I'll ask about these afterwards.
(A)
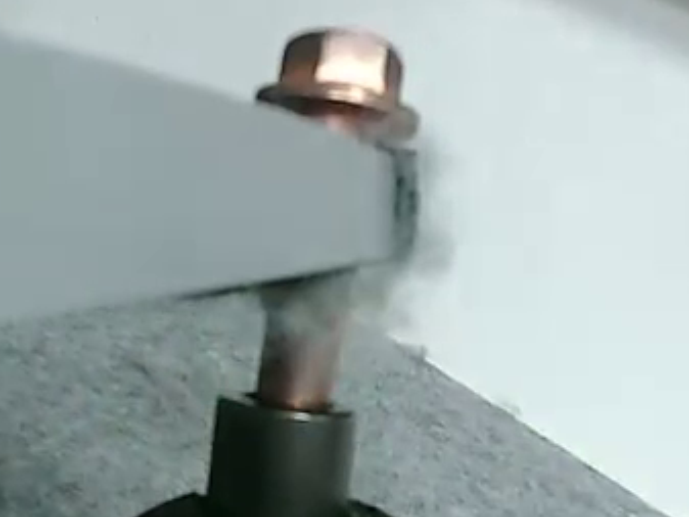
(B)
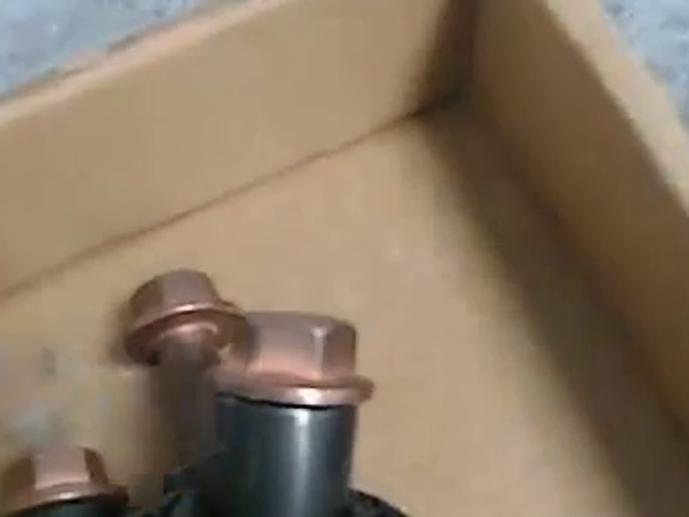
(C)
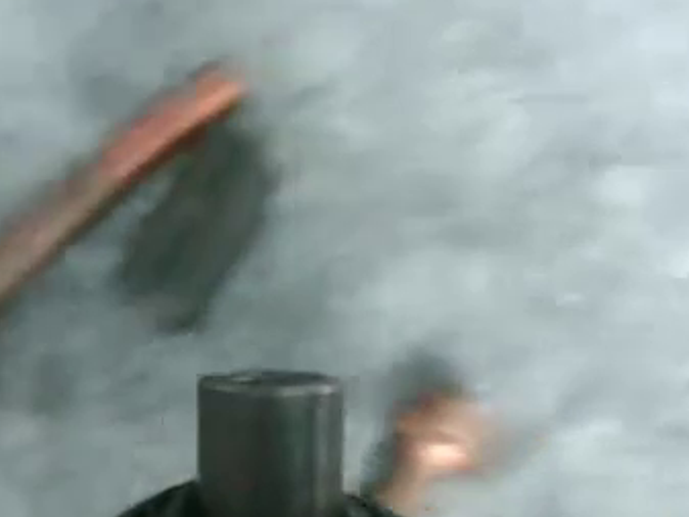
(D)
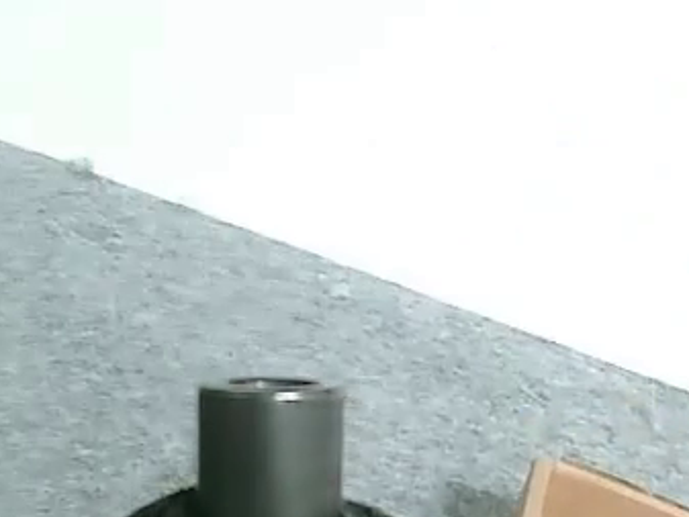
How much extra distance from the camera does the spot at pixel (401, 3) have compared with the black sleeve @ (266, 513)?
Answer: 0.312 metres
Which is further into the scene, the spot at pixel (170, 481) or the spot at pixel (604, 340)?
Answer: the spot at pixel (604, 340)
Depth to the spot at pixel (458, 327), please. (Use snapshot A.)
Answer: 0.509 metres
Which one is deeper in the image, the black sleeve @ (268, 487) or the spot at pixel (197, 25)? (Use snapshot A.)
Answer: the spot at pixel (197, 25)
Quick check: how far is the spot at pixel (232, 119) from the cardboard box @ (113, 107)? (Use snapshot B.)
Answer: 0.021 metres
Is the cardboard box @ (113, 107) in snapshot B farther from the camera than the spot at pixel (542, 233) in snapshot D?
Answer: no
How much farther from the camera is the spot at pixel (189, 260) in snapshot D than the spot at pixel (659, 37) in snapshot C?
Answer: 0.235 metres
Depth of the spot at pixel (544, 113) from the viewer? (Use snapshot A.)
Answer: 0.471 metres
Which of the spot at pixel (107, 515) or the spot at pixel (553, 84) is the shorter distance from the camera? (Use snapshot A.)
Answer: the spot at pixel (107, 515)
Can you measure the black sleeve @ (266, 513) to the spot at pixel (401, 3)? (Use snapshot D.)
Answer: 0.346 metres
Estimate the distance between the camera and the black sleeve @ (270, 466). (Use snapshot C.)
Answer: 0.113 metres
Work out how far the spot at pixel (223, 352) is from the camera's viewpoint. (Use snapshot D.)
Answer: 0.378 metres
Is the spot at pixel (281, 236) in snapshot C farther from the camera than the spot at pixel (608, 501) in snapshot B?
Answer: yes
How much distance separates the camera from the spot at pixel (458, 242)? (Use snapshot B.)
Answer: 0.169 metres
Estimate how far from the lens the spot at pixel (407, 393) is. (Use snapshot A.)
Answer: 0.477 metres
